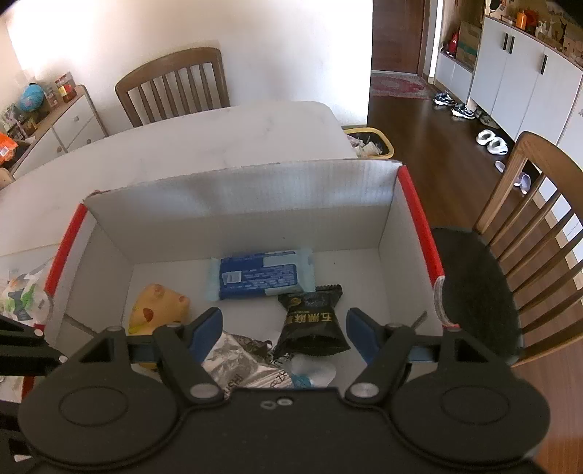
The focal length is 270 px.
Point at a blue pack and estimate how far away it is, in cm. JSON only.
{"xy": [266, 274], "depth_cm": 24.0}
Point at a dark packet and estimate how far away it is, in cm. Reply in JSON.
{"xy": [310, 331], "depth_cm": 18.5}
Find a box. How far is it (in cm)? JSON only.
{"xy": [359, 214], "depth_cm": 22.2}
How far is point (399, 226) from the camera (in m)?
0.188
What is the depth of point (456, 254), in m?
0.596
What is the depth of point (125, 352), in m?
0.067
